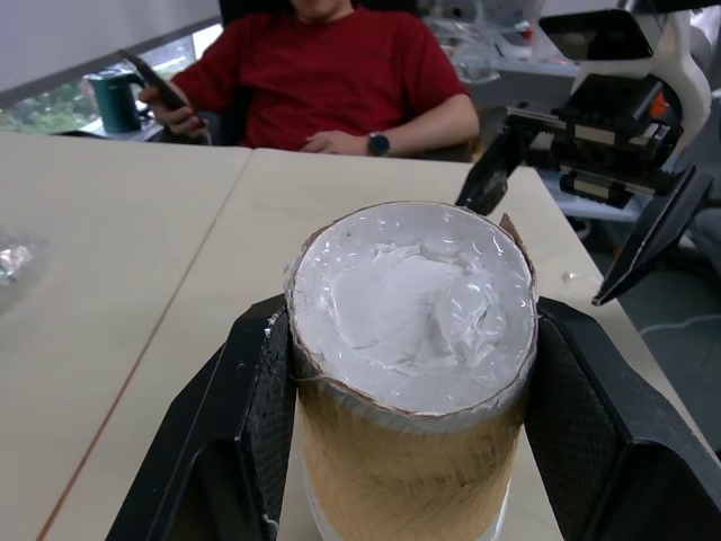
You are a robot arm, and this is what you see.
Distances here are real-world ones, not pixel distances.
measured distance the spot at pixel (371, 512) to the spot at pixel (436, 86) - 0.893 meters
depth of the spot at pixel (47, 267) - 0.365 meters
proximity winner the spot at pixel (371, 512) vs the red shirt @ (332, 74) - The spot at pixel (371, 512)
